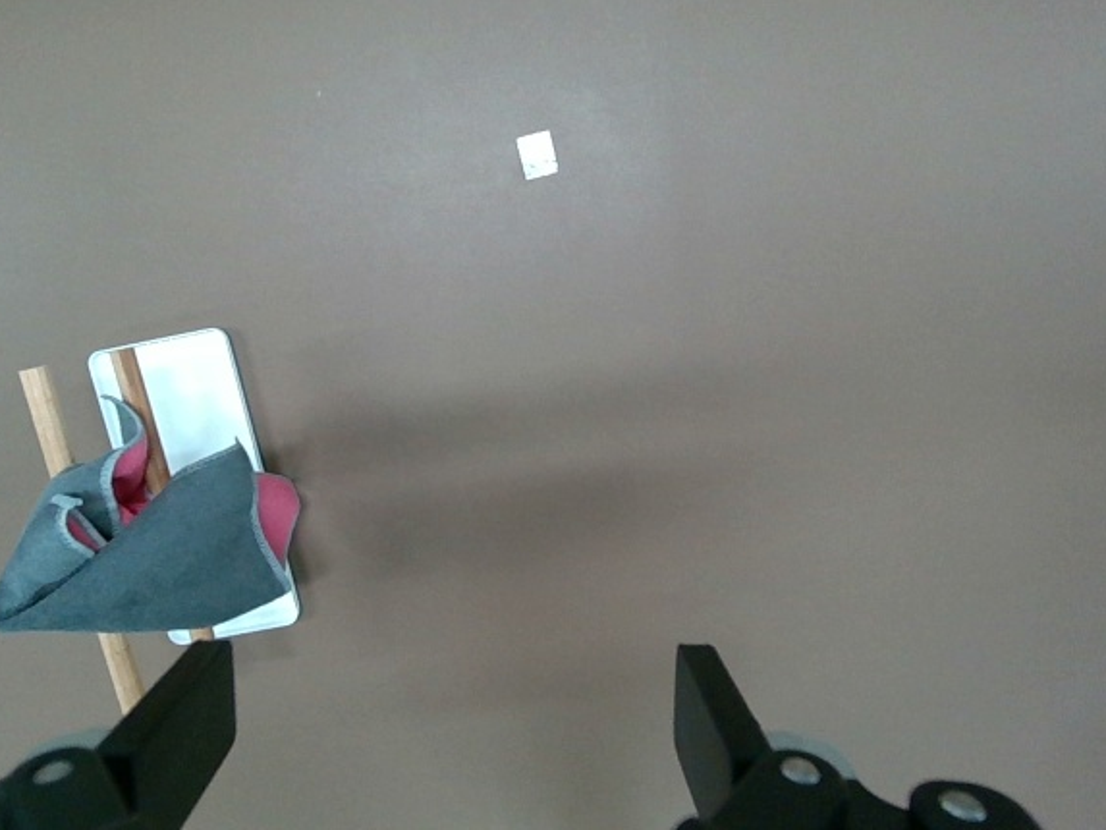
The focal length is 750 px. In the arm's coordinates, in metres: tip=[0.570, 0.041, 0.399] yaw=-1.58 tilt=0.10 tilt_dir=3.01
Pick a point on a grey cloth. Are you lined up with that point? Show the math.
Grey cloth: at (193, 564)
Spot straight below the gripper: (499, 356)
Gap right in the image: about -0.176 m
Gap up in the image: about -0.093 m
Image right, in the arm's axes = (cos(yaw), sin(yaw)) = (cos(-1.58), sin(-1.58)) = (-0.009, -1.000)
Image up, in the arm's axes = (-sin(yaw), cos(yaw)) = (1.000, -0.009)
Move = gap right * image right + gap up * image up = -0.176 * (-0.009, -1.000) + (-0.093) * (1.000, -0.009) = (-0.091, 0.177) m
New position = tip + move = (0.570, 0.041) + (-0.091, 0.177) = (0.479, 0.218) m
Distance to move = sqrt((-0.091)^2 + 0.177^2) = 0.199 m
Lined up (within 0.02 m)? 0.199 >= 0.02, so no
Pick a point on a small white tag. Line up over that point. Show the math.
Small white tag: at (535, 149)
Spot straight below the gripper: (499, 356)
Gap right in the image: about 0.030 m
Gap up in the image: about 0.151 m
Image right, in the arm's axes = (cos(yaw), sin(yaw)) = (cos(-1.58), sin(-1.58)) = (-0.009, -1.000)
Image up, in the arm's axes = (-sin(yaw), cos(yaw)) = (1.000, -0.009)
Move = gap right * image right + gap up * image up = 0.030 * (-0.009, -1.000) + 0.151 * (1.000, -0.009) = (0.151, -0.031) m
New position = tip + move = (0.570, 0.041) + (0.151, -0.031) = (0.721, 0.010) m
Distance to move = sqrt(0.151^2 + (-0.031)^2) = 0.154 m
Already lined up (within 0.02 m)? 0.154 >= 0.02, so no
